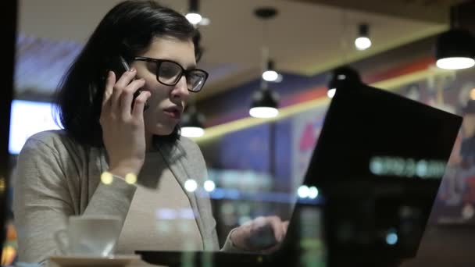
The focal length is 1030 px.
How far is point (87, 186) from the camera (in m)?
1.92
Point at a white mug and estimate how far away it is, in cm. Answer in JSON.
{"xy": [89, 236], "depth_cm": 155.8}
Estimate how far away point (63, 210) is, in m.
1.86
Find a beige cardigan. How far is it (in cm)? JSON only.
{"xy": [83, 193], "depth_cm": 191.0}
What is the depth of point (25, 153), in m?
1.89
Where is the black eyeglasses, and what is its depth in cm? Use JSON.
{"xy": [176, 73], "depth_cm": 198.6}
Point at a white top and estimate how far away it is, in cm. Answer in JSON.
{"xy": [158, 213], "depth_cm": 201.8}
